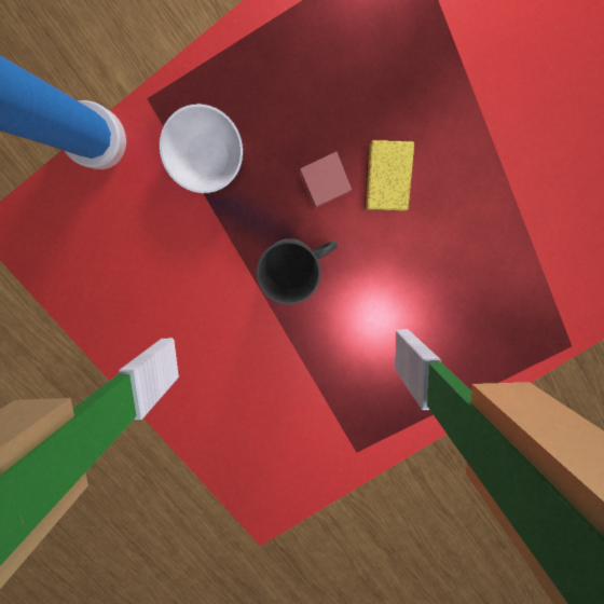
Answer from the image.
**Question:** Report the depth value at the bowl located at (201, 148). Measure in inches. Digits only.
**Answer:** 19.5

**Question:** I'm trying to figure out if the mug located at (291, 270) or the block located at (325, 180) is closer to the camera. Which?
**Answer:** block

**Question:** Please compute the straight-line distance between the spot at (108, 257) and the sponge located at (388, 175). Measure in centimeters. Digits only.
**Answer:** 46.3

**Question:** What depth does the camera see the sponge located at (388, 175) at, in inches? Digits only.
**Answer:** 19.3

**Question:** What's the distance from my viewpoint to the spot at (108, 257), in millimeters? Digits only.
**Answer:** 531

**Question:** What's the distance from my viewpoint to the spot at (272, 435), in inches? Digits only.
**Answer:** 23.9

